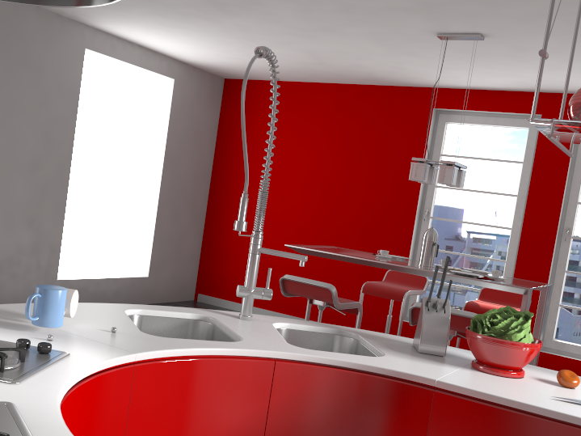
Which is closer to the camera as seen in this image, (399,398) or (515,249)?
(399,398)

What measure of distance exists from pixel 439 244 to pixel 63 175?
144 inches

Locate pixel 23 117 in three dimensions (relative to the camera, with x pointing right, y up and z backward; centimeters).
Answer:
(-221, 83, -587)

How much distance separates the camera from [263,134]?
803 centimetres

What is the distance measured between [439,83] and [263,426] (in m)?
5.40

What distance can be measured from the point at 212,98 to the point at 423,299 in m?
6.11

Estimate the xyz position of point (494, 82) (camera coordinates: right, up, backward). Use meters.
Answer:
(1.79, 1.19, -6.49)

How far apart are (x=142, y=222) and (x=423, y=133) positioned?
3.05 metres

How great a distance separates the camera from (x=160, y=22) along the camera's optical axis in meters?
5.87

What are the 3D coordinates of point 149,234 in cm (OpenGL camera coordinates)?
(-151, -18, -759)

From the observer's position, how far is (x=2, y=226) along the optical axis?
5.82 m

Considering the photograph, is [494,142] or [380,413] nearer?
[380,413]

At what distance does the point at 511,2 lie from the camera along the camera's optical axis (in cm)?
422

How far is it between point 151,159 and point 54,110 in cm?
160

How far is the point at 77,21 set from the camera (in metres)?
6.26

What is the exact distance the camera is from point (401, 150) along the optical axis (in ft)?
23.8

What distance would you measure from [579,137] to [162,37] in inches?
193

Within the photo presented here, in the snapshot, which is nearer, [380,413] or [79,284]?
[380,413]

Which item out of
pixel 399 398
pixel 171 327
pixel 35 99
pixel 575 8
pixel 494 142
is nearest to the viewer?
pixel 399 398

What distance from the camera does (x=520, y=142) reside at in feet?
22.5

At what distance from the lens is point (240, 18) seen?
5390mm

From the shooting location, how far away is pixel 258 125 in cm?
806

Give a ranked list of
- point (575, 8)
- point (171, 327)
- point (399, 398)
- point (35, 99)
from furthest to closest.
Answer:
point (35, 99), point (575, 8), point (171, 327), point (399, 398)
